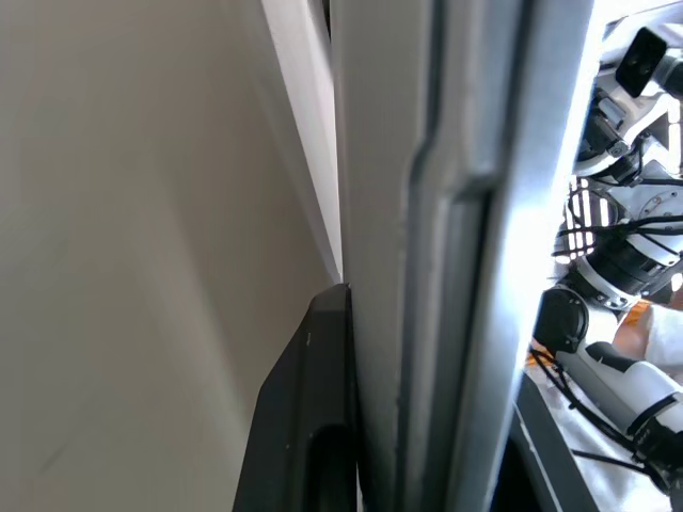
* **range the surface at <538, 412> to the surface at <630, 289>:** 17.6 in
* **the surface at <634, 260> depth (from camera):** 15.9 in
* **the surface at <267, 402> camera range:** 2.5 in
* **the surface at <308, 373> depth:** 2.6 in
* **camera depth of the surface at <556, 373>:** 18.0 in
